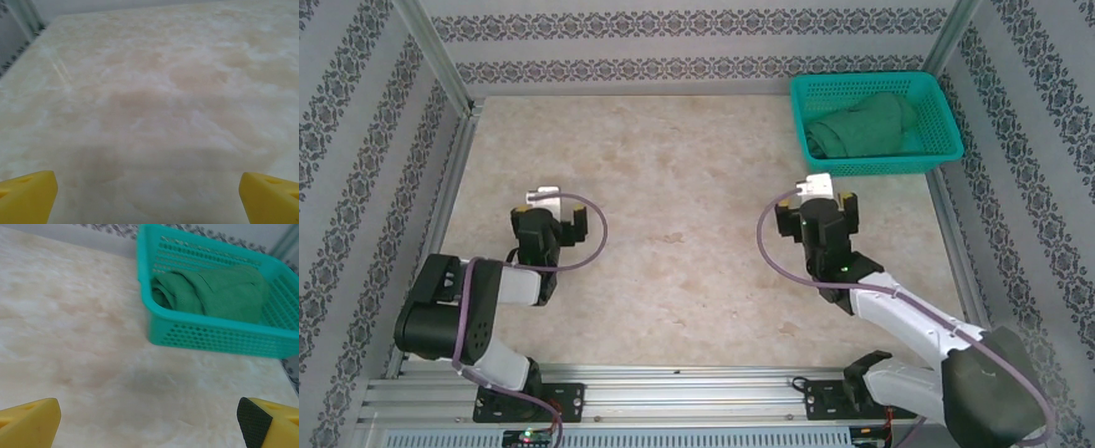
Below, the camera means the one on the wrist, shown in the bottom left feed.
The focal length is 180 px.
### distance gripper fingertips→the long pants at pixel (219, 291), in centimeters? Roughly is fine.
25

